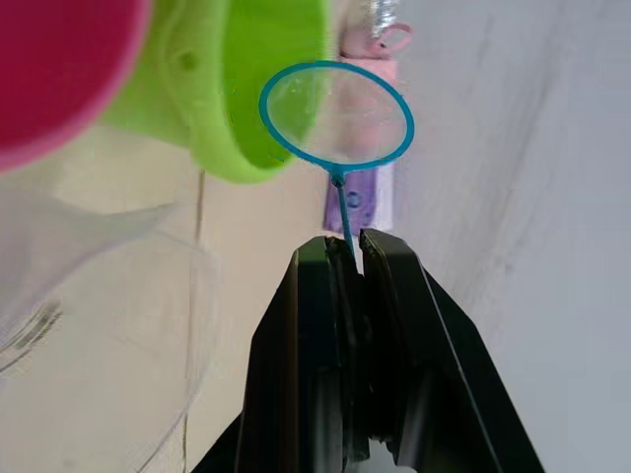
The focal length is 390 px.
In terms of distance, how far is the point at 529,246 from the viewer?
1.936 ft

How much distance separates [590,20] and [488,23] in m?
0.122

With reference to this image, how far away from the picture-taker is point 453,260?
647mm

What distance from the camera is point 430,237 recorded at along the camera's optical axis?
23.94 inches

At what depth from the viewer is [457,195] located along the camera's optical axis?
0.612 metres

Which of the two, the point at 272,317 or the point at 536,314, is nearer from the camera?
the point at 272,317

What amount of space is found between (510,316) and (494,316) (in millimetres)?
24

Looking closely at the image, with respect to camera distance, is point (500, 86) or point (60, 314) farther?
point (500, 86)

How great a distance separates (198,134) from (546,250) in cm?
59.0

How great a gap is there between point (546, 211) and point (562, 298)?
0.453 ft

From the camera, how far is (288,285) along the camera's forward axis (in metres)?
0.070

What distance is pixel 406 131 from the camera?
200 mm

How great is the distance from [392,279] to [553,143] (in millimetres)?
592

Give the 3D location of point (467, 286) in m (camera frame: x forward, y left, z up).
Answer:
(0.645, -0.256, -0.088)

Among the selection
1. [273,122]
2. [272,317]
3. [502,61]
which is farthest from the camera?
[502,61]

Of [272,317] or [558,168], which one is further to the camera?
[558,168]

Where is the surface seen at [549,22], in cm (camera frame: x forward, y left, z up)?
(50.8, -31.4, 28.3)

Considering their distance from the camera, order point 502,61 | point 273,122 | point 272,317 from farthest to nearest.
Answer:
point 502,61
point 273,122
point 272,317

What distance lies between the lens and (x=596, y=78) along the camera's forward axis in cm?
50.3

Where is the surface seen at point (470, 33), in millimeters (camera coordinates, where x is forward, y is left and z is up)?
(538, -220, 282)

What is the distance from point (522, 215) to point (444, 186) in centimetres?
12.6

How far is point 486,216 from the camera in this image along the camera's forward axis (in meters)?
0.606

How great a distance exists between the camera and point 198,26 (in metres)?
0.119
